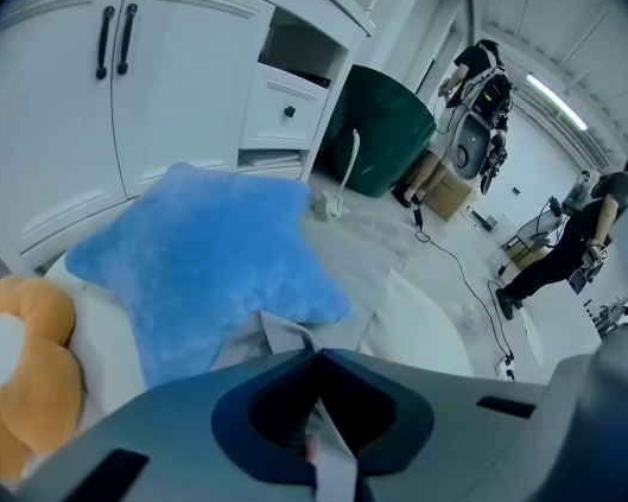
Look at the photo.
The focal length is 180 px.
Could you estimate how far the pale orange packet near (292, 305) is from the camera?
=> not found
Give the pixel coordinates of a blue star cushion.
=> (211, 259)
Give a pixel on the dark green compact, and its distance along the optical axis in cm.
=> no dark green compact in this image
